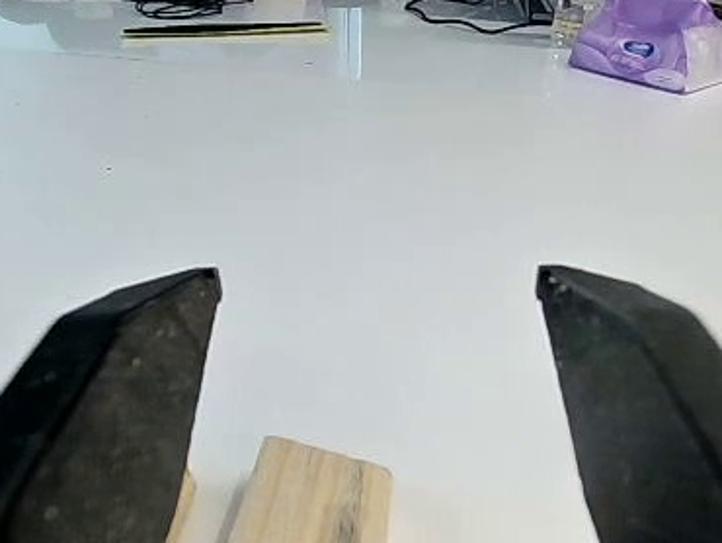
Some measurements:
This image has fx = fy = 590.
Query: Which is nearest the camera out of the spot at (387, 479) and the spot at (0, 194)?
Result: spot at (387, 479)
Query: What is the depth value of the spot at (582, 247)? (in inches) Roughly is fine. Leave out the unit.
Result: 11
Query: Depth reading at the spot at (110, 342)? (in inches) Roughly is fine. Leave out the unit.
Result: 3
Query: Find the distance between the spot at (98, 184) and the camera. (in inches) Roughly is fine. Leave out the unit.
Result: 12
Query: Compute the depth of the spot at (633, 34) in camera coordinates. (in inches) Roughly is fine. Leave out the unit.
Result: 20
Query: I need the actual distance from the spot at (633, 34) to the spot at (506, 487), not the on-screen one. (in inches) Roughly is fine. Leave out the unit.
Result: 19
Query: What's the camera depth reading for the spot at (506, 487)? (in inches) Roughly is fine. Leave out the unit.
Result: 7
